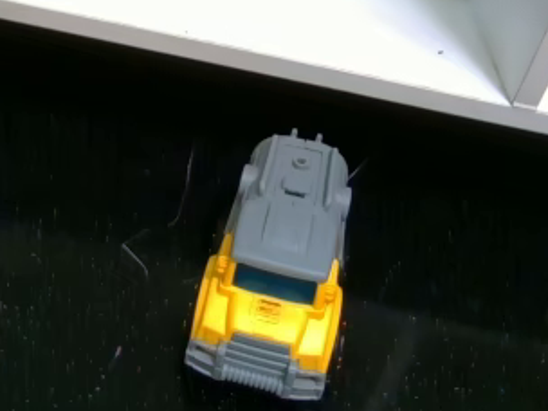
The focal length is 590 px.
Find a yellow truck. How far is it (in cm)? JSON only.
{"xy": [265, 321], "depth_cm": 22.0}
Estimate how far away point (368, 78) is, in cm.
28.9
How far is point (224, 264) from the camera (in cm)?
23.6
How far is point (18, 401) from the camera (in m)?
0.23
